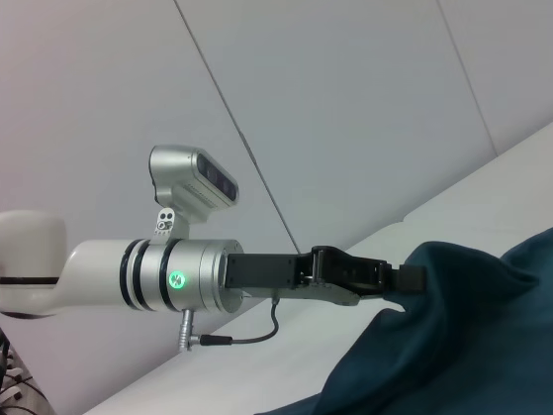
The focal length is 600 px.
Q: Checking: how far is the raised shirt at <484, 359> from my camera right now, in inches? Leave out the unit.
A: 18.4
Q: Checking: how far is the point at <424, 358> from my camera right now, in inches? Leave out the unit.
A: 19.3
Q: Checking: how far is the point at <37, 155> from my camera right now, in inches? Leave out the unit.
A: 30.6
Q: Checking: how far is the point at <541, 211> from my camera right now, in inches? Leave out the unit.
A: 27.5
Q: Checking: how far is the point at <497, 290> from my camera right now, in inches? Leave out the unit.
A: 21.0
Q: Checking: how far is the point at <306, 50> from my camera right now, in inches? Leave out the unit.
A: 34.7
